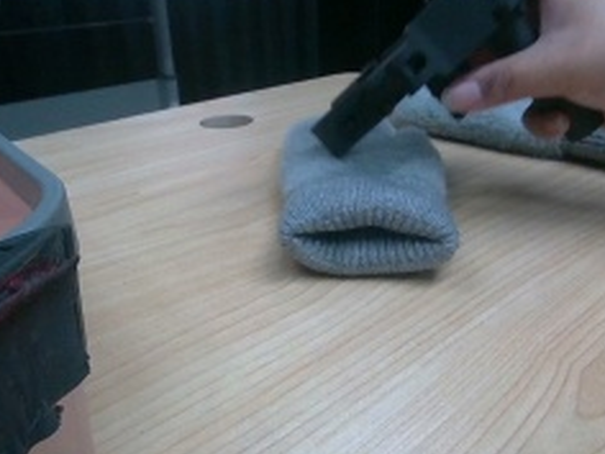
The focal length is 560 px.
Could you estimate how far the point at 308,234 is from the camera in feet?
0.824

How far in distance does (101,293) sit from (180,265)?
0.040 m

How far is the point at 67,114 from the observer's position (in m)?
1.147

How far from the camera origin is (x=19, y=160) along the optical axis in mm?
145

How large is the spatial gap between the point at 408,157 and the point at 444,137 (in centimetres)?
16.3

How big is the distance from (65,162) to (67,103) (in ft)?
2.668

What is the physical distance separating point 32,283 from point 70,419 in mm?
60

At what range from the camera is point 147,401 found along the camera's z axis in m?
0.189

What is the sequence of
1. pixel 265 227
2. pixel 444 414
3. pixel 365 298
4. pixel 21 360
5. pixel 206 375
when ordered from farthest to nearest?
pixel 265 227
pixel 365 298
pixel 206 375
pixel 444 414
pixel 21 360

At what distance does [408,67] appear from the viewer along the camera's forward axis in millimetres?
273

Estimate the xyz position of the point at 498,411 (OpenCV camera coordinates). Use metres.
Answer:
(0.064, 0.060, 0.181)

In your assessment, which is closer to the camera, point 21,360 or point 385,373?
point 21,360

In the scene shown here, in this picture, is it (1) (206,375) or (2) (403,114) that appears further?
(2) (403,114)

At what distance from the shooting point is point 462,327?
0.730 feet

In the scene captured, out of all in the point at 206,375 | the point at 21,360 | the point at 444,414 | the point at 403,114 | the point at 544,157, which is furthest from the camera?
the point at 403,114

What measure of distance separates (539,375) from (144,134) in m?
0.391

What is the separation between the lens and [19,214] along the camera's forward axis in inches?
6.17

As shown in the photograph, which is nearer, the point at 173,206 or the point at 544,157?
the point at 173,206

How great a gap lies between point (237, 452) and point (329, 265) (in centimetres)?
10.5

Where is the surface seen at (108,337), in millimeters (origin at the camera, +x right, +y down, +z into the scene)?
(-78, 44, 222)

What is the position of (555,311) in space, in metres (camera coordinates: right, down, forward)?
(0.104, 0.035, 0.230)

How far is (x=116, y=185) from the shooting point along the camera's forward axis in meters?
0.377

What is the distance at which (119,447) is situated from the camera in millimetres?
171
